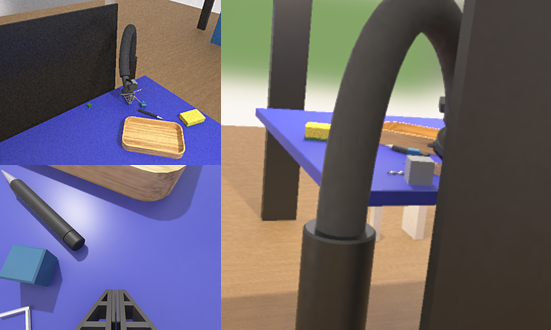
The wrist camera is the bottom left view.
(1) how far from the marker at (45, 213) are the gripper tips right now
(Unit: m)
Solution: 0.10
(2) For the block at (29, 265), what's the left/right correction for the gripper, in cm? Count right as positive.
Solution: -7
